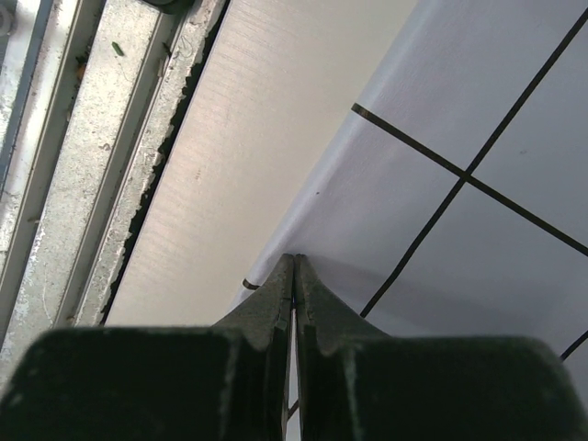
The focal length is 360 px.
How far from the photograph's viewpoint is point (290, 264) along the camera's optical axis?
0.427 ft

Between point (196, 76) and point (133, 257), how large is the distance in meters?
0.08

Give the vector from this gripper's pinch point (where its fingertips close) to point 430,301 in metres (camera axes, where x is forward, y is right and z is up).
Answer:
(0.000, 0.058, -0.017)

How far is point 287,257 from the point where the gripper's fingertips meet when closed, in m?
0.01

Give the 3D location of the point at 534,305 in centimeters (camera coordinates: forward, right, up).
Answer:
(14.8, 9.9, -3.5)

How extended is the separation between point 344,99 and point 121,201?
0.332ft

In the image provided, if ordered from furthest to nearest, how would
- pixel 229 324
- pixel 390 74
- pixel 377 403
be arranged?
pixel 390 74
pixel 229 324
pixel 377 403

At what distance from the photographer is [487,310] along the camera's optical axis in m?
0.15

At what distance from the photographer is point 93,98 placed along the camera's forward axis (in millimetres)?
142

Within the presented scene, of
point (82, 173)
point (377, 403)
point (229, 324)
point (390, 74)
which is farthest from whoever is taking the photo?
point (82, 173)

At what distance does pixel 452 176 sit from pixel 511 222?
3.0 cm

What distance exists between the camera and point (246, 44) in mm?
133

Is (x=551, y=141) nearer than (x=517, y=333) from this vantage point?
Yes

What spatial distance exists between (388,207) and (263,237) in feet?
0.17

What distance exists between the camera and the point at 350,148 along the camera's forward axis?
138 mm

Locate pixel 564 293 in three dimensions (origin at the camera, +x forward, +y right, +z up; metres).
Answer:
(0.145, 0.109, -0.030)

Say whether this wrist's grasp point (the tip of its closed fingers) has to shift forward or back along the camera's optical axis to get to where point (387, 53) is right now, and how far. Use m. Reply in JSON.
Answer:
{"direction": "back", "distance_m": 0.021}

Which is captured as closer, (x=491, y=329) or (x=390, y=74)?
(x=390, y=74)

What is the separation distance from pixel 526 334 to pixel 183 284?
0.493 feet

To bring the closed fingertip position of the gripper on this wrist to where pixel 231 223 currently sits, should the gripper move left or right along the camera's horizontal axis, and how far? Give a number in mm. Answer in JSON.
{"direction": "left", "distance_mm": 26}

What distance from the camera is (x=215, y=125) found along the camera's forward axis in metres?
0.14

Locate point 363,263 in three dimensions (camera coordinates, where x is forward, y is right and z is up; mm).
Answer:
(148, 27, -18)

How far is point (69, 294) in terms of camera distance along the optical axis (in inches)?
6.54

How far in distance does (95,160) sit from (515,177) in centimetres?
16.8

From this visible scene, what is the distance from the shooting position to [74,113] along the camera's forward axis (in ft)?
0.47

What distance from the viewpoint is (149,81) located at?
14.0cm
